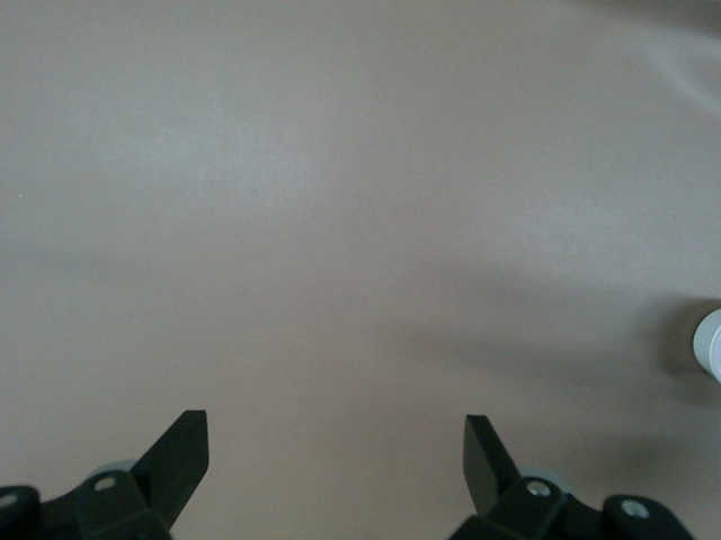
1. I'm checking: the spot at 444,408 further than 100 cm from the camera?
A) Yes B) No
B)
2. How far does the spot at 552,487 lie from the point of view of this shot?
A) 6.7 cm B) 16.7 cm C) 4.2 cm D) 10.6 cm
D)
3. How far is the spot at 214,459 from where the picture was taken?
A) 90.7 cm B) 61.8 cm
B)
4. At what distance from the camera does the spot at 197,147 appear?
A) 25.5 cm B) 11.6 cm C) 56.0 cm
C)
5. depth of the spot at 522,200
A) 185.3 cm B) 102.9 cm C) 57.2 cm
C)
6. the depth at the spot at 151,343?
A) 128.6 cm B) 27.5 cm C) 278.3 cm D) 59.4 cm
D)
